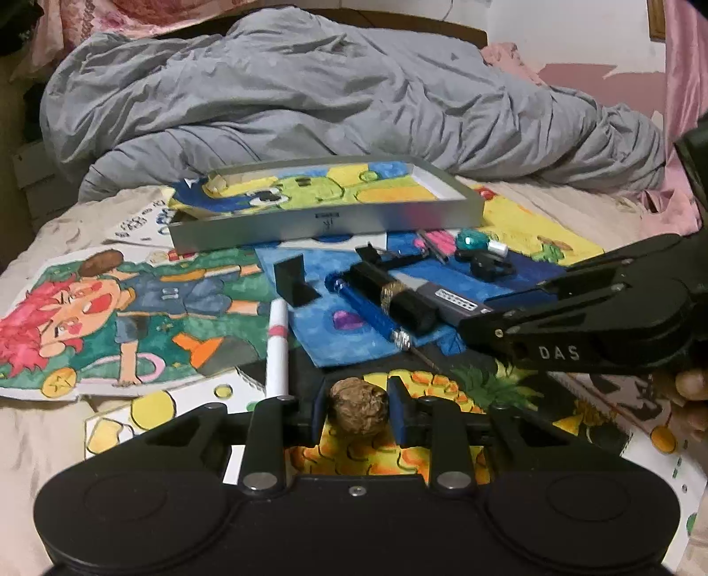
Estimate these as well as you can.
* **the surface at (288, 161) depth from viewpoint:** 50.9cm.
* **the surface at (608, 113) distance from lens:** 54.0cm.
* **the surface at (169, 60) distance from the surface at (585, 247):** 94.8cm.
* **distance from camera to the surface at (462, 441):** 7.6cm.
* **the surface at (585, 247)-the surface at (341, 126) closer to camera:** The surface at (585, 247).
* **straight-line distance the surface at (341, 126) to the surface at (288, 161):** 12.4cm.
